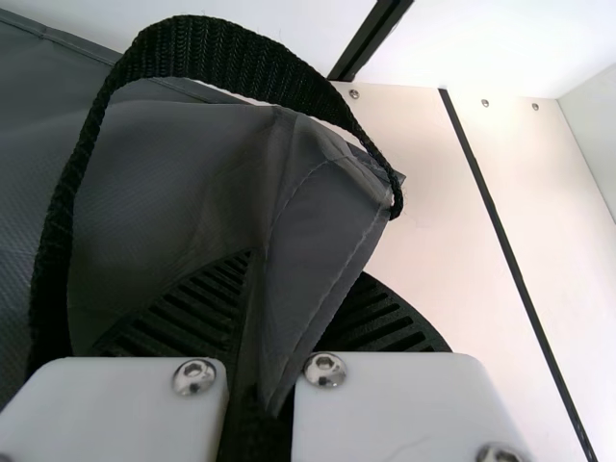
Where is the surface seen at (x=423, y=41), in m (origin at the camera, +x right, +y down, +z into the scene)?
(0.133, -0.212, 0.432)

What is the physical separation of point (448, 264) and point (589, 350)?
258mm

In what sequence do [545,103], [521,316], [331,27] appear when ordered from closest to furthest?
[331,27]
[521,316]
[545,103]

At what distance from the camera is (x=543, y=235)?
21.15 inches

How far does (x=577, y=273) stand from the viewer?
54.6cm

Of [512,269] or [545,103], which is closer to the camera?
[512,269]

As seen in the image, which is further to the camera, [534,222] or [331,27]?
[534,222]

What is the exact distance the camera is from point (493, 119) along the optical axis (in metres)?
0.576

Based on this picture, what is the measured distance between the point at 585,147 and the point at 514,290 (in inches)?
14.99

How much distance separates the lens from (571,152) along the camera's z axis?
2.144 feet

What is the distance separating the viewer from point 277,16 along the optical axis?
0.344 meters

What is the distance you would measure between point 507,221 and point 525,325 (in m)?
0.138

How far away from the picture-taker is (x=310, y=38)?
378 millimetres

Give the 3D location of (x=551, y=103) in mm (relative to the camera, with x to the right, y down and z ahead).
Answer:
(447, -223, 680)

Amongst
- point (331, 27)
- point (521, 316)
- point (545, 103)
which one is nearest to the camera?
point (331, 27)

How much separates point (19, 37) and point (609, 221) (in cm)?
82.0

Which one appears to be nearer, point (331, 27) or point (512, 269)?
point (331, 27)

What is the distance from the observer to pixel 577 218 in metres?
0.593

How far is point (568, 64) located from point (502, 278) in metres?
0.376

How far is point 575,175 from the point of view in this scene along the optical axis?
63.3 centimetres

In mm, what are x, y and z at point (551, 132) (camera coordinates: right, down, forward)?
(423, -161, 645)

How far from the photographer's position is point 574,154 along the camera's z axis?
65.6cm

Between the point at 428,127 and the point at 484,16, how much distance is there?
0.452ft
